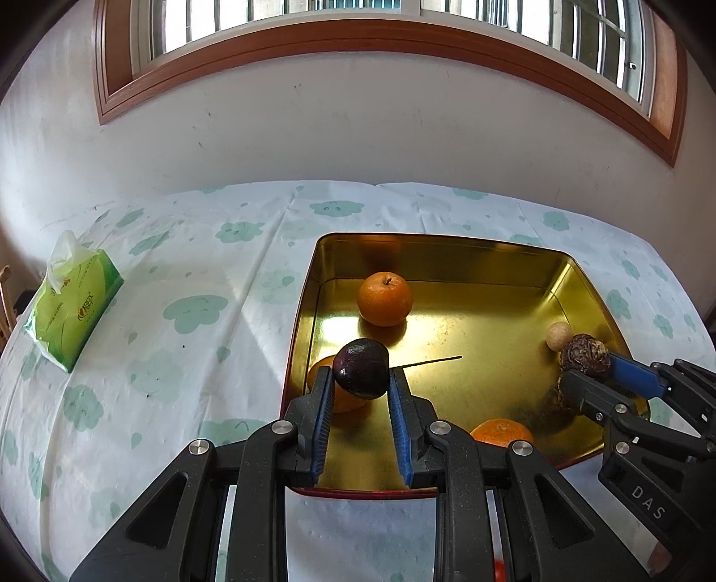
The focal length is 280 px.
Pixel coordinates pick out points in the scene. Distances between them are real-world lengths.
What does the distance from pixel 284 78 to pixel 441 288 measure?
463mm

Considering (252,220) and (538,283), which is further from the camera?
(252,220)

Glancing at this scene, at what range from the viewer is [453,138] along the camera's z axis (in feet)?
1.40

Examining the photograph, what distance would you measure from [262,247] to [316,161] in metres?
0.30

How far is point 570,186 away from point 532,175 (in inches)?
4.50

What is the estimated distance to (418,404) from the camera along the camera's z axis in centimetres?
8.9

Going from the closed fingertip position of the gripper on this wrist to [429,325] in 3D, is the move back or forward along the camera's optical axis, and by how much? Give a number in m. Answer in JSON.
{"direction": "forward", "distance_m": 0.079}

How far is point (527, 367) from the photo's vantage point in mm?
182

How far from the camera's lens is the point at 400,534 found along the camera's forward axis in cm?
11.0

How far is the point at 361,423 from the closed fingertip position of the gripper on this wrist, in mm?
47

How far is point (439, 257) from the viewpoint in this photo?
22.2cm

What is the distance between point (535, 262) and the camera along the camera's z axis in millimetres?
215

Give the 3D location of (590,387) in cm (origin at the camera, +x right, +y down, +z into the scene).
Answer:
(12.2, 4.5, 10.3)

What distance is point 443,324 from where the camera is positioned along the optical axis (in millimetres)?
211

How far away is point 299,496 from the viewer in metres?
0.12

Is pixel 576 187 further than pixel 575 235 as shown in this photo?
Yes

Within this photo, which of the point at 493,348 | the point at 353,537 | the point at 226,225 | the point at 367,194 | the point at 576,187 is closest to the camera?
the point at 353,537

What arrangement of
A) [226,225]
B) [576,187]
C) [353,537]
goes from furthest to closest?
1. [576,187]
2. [226,225]
3. [353,537]

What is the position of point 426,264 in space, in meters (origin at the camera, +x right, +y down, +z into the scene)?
(0.057, -0.032, 0.228)

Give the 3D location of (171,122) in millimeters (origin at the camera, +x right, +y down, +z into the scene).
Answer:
(-417, -398, 402)

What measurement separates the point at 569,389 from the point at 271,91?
23.07 inches

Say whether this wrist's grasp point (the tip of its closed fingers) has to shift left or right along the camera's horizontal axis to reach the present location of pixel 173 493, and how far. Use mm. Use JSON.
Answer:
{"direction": "left", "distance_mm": 47}

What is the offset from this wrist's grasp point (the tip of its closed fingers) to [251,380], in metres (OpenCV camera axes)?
(-0.074, 0.019, 0.044)

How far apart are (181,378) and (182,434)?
4.6 cm

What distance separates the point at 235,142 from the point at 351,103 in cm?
24.9

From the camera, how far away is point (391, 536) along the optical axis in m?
0.11

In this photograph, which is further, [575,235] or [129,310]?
[575,235]
